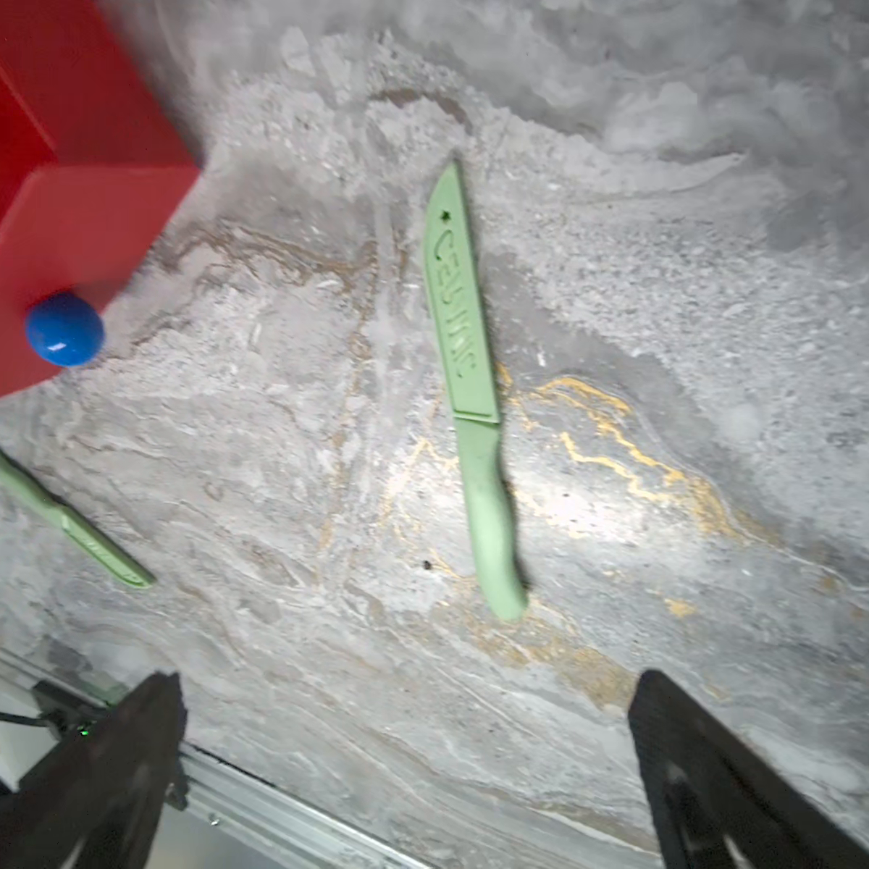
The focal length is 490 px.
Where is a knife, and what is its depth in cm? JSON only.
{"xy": [452, 284], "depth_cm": 17.8}
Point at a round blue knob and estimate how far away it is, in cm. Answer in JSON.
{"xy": [61, 321], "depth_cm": 21.6}
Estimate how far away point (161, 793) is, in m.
0.086
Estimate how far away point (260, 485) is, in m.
0.265
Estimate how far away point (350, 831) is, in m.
0.352
